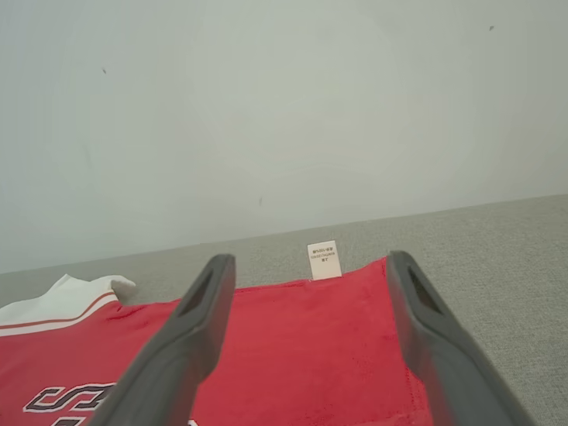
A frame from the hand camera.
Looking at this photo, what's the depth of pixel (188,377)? About 7.6 centimeters.
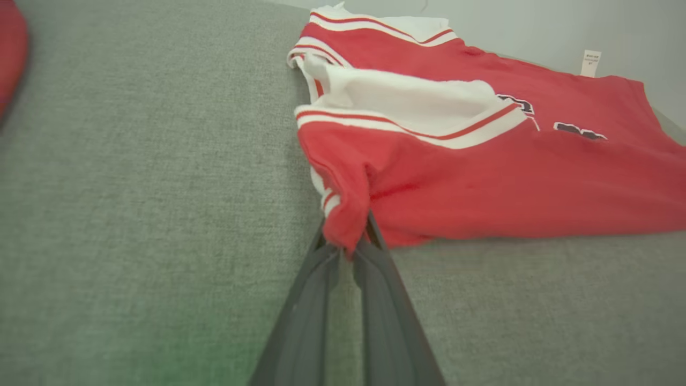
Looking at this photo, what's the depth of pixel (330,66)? About 14.6 centimeters.
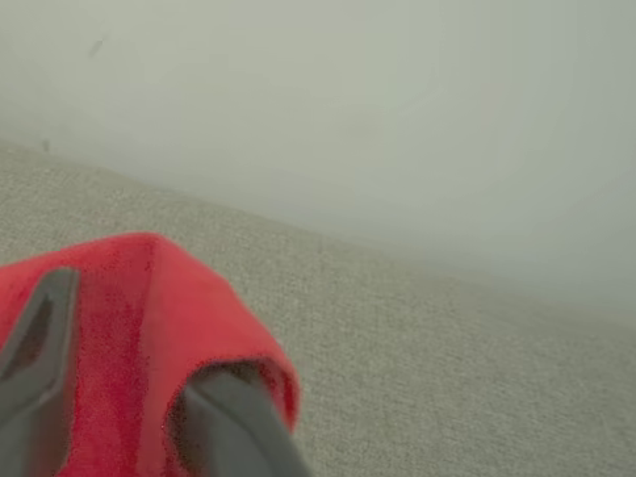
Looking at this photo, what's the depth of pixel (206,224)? About 30.0 centimeters.
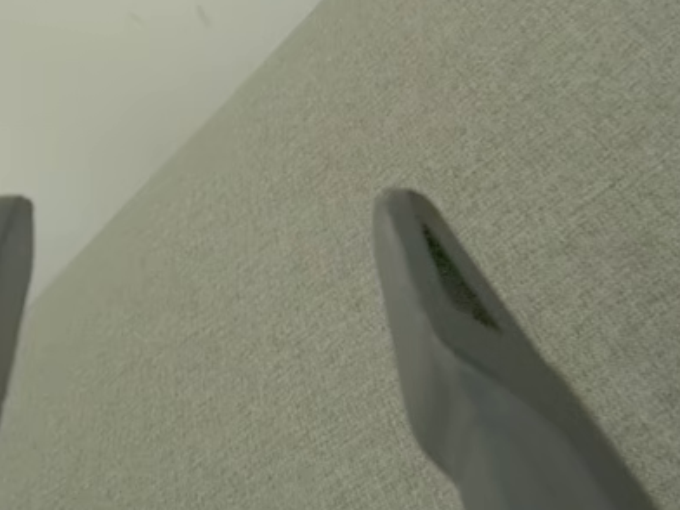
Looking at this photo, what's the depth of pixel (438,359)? About 8.8 centimeters.
